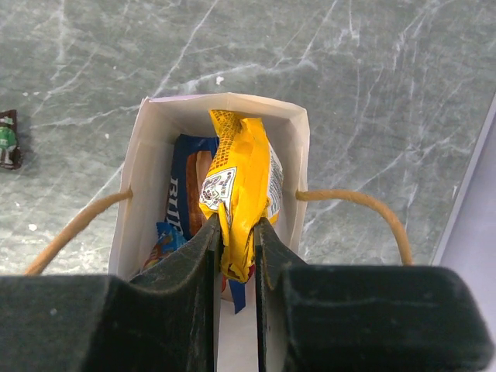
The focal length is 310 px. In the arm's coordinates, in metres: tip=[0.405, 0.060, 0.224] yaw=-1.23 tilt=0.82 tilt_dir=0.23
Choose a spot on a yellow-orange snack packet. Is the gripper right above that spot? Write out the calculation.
Yellow-orange snack packet: pixel (242, 189)
Going straight down, the gripper lands at: (247, 218)
Error right in the picture ≈ -0.004 m
Error up in the picture ≈ 0.015 m
Picture right, in the arm's axes = (cos(yaw), sin(yaw)) = (cos(-1.23), sin(-1.23)) = (0.334, -0.942)
Picture up, in the arm's axes = (-sin(yaw), cos(yaw)) = (0.942, 0.334)
Move = error right × picture right + error up × picture up = -0.004 × (0.334, -0.942) + 0.015 × (0.942, 0.334) = (0.013, 0.009) m
New position = tip + move = (0.405, 0.060) + (0.013, 0.009) = (0.418, 0.069) m
Length of the move = √(0.013² + 0.009²) = 0.016 m
Lined up (within 0.02 m)? 0.016 < 0.02, so yes
